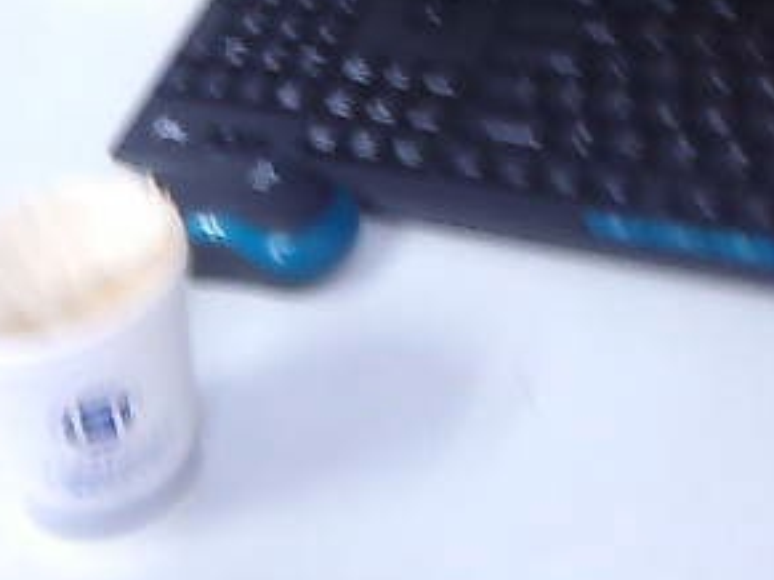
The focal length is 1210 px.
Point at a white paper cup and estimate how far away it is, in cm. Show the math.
Pixel: (49, 301)
Edge pixels: (18, 203), (148, 506)
Apparent size = sqrt((148 - 18)^2 + (506 - 203)^2) = 330 px
Real size: about 9.5 cm
Depth = focal length * real size / apparent size = 1210 * 9.5 / 330 = 34.8 cm
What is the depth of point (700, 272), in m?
0.433
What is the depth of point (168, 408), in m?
0.340
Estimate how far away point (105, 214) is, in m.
0.346
